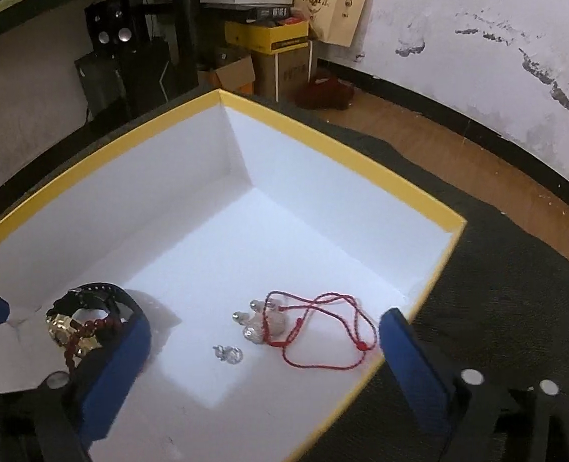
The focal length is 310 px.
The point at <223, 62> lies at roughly 106.9 cm from the camera.
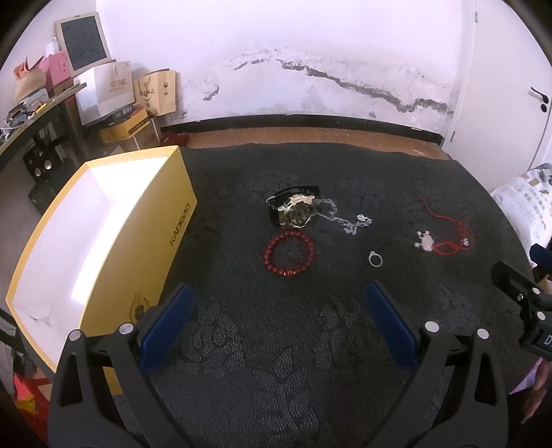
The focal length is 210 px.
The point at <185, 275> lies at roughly 24.8 cm from the camera.
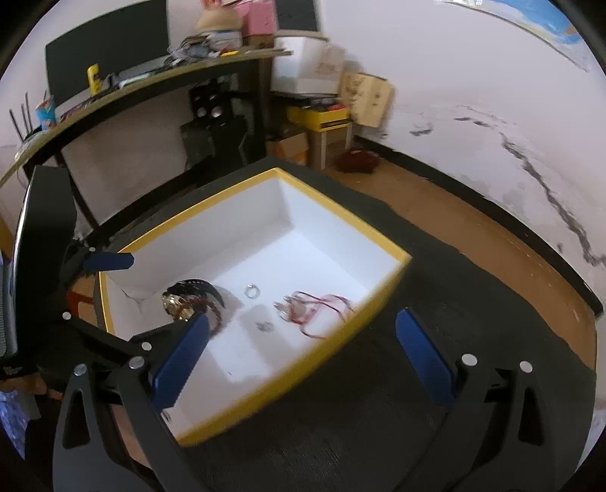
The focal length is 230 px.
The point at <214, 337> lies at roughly 27.6 cm from the camera.
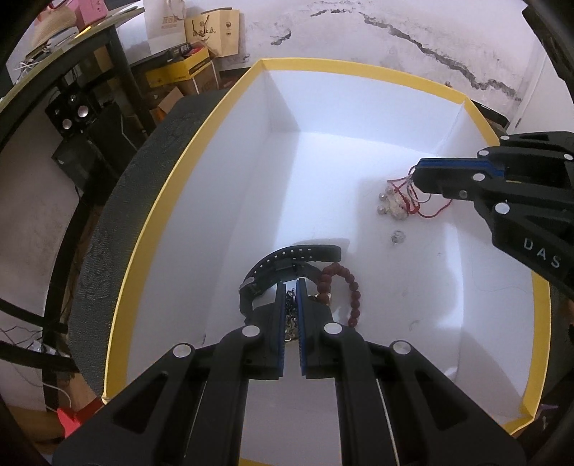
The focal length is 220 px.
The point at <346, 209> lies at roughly 21.4 cm from the camera.
